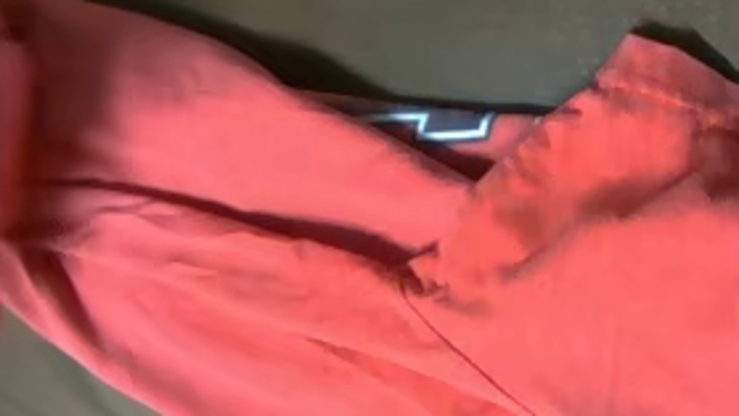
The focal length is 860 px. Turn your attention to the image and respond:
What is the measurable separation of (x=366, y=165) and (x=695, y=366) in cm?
13.8

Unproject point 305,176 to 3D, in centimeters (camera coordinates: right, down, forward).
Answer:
(-2.3, -1.2, 33.7)

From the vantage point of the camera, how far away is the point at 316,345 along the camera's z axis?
1.172ft

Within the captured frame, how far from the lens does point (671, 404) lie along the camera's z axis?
10.01 inches

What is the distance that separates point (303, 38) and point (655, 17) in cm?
14.1

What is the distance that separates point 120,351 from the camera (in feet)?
1.352

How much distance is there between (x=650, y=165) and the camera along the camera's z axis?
10.29 inches

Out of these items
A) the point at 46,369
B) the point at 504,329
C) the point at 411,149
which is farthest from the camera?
the point at 46,369

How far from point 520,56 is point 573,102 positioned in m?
0.032

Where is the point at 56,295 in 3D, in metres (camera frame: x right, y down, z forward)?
(-0.143, 0.041, 0.414)

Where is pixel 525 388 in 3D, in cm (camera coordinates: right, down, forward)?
(5.3, 6.1, 28.5)

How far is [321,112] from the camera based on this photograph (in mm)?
332

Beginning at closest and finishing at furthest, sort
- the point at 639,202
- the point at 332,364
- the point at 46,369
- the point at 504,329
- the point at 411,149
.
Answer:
the point at 639,202 < the point at 504,329 < the point at 411,149 < the point at 332,364 < the point at 46,369

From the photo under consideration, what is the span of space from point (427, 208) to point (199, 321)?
12.8 cm

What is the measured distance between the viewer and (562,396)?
0.276m

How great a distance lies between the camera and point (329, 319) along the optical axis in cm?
33.9

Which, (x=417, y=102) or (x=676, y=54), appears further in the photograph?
(x=417, y=102)

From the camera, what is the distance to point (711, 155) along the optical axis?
251 millimetres

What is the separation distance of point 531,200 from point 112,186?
0.197 m

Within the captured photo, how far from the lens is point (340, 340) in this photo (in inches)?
13.28

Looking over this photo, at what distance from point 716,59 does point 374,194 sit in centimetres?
13.0

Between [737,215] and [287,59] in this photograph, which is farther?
[287,59]
